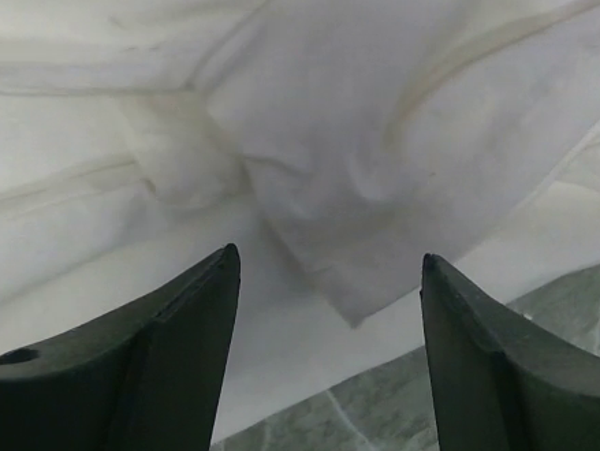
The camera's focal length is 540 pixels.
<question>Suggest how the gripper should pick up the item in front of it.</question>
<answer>Pinch a raised fold gently</answer>
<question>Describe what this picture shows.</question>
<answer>Two dark gripper fingers hover over a piece of whitish fabric lying in folds on a grey, marble-like surface.</answer>
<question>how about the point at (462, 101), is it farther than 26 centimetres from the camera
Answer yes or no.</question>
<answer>no</answer>
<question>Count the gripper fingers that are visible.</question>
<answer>There are two gripper fingers visible.</answer>
